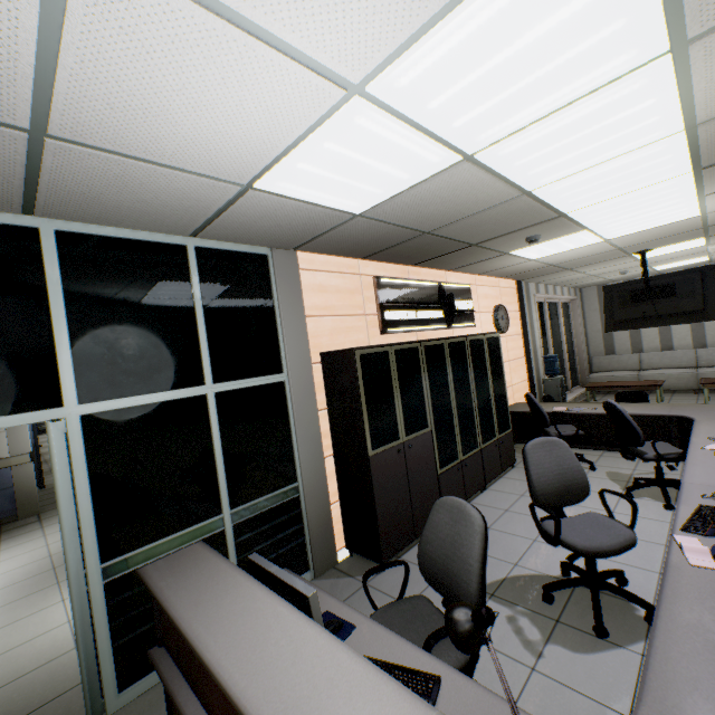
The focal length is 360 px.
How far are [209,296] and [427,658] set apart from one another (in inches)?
113

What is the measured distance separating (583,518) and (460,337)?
8.42ft

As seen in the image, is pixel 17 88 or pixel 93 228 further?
pixel 93 228

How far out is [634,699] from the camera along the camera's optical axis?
2.03 m

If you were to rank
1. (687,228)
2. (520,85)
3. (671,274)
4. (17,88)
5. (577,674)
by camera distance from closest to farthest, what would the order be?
(17,88)
(520,85)
(577,674)
(687,228)
(671,274)

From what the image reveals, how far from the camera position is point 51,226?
237 cm

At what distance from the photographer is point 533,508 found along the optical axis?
2896 mm

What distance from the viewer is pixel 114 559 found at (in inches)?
97.0

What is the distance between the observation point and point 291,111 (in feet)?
5.35

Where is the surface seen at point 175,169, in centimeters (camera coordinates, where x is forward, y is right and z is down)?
(199, -101, -105)

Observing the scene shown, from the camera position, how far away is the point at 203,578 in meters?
1.68

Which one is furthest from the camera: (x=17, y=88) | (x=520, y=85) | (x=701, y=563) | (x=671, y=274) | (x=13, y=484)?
(x=13, y=484)

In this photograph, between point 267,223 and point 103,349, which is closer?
point 103,349

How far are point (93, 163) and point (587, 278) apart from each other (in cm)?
1026

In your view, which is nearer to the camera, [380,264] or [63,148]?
[63,148]

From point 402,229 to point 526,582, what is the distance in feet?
11.1

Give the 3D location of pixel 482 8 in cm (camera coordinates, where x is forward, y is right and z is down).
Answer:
(125, 43, -122)

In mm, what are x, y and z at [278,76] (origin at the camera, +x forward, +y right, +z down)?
(1427, -314, -1121)

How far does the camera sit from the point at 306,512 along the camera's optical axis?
11.6 feet

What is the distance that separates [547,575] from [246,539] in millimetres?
2672

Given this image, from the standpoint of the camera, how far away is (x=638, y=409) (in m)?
5.37

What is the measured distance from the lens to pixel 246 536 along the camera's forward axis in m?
3.13

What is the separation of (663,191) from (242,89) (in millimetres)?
3861
